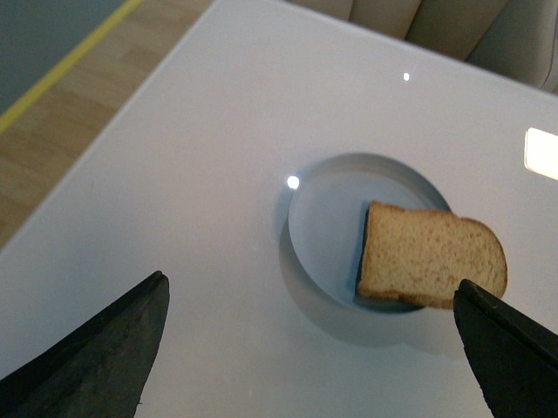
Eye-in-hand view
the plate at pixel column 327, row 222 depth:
40.6 centimetres
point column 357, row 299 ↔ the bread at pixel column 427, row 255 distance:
8.5 centimetres
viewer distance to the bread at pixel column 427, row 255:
36.0 centimetres
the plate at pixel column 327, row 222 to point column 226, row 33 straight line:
37.9 centimetres
